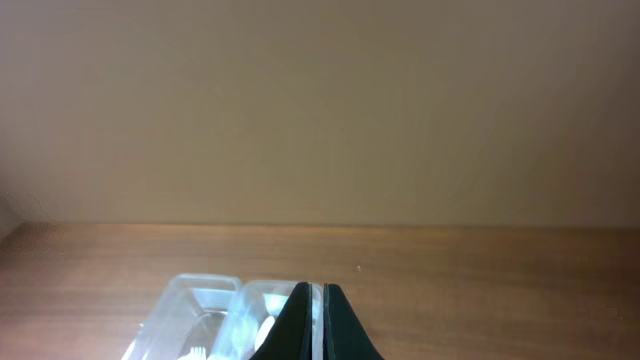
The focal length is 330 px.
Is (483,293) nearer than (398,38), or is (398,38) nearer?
(398,38)

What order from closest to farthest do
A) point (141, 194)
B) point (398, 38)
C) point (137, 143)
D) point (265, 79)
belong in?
point (398, 38)
point (265, 79)
point (137, 143)
point (141, 194)

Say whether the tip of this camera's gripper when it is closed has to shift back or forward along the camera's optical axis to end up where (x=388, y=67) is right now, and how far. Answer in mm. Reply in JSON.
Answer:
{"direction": "forward", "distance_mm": 373}

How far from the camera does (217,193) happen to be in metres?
0.708

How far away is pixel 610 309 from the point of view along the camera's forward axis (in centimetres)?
48.3

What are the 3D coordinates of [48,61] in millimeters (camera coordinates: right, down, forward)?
(-471, -206, 564)

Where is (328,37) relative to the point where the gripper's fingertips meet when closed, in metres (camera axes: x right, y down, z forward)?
(0.016, -0.234, 0.360)

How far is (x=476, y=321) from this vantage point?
0.501m

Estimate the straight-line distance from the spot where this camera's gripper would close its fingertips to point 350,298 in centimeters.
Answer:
50.6

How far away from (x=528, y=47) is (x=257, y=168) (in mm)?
477

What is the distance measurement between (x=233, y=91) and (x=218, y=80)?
0.095 feet

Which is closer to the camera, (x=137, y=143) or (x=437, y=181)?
(x=437, y=181)

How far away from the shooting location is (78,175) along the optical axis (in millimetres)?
755

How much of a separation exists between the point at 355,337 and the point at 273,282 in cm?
46.3

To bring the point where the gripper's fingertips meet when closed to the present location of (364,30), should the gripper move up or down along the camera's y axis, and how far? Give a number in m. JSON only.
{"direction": "up", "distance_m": 0.237}

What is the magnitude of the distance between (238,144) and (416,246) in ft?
1.293

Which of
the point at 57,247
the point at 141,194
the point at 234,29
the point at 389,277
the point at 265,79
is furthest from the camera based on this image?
the point at 57,247

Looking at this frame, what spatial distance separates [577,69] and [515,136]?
0.382ft

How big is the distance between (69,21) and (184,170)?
12.21 inches

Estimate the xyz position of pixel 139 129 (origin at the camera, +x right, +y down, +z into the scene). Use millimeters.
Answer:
(-347, -97, 630)

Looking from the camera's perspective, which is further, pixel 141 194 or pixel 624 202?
pixel 141 194

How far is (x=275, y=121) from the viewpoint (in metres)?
0.563

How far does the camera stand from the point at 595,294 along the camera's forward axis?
50.3 centimetres

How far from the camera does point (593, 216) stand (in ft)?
1.887

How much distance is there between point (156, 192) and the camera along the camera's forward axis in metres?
0.742

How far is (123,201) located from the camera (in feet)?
2.580

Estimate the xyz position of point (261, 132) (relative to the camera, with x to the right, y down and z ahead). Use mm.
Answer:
(-100, -84, 584)
